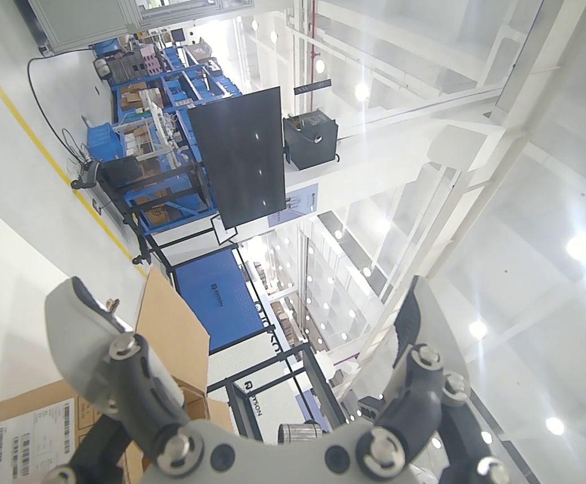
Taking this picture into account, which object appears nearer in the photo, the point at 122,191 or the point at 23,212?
the point at 23,212

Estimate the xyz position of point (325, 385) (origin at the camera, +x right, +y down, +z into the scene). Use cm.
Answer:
(12.0, 52.6, 95.0)

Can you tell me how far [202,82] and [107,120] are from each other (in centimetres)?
182.4

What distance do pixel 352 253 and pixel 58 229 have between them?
5.648m

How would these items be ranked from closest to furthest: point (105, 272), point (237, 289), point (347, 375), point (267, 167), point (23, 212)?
point (23, 212), point (105, 272), point (267, 167), point (237, 289), point (347, 375)

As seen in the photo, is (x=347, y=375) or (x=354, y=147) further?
(x=347, y=375)

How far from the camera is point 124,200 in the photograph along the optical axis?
2486mm

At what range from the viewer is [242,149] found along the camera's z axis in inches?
105.64

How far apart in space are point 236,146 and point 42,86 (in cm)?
158.6

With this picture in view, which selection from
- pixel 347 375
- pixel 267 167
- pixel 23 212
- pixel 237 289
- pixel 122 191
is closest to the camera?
pixel 23 212

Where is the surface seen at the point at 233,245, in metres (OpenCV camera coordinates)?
(-0.887, 0.060, 4.033)

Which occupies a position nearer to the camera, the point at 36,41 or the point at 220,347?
the point at 36,41

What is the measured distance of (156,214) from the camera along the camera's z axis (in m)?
3.096

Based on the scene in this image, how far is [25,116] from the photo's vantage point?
1.635m

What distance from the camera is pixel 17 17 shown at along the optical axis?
183.8cm

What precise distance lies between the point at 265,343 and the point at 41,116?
9.611 feet

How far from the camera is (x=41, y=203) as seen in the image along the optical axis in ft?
4.961

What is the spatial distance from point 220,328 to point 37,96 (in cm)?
278.2

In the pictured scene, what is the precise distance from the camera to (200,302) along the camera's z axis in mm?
3510

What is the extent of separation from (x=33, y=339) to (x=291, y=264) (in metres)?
6.346

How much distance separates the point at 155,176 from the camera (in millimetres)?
2546

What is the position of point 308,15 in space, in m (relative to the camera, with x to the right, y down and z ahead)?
(0.246, -3.519, 4.368)

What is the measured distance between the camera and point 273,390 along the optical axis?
112.15 inches
